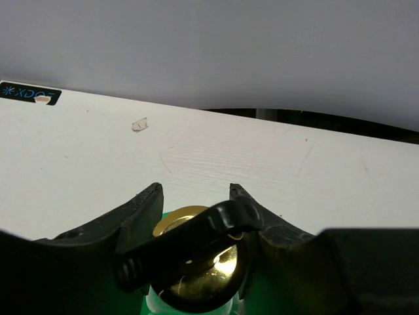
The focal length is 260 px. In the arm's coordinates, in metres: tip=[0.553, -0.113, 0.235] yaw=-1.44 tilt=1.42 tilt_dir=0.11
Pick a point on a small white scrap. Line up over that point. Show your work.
Small white scrap: pixel (139, 125)
Going straight down, the gripper lands at: (185, 256)
Error right in the image ≈ -0.085 m
Error up in the image ≈ 0.206 m
Image right, in the arm's axes = (cos(yaw), sin(yaw)) = (cos(-1.44), sin(-1.44)) = (0.130, -0.991)
Image up, in the arm's axes = (-sin(yaw), cos(yaw)) = (0.991, 0.130)
Move = error right × image right + error up × image up = -0.085 × (0.130, -0.991) + 0.206 × (0.991, 0.130) = (0.193, 0.111) m
New position = tip + move = (0.553, -0.113) + (0.193, 0.111) = (0.746, -0.002) m
Distance to move = √(0.193² + 0.111²) = 0.223 m
Already lined up (within 0.02 m)? 0.223 ≥ 0.02, so no
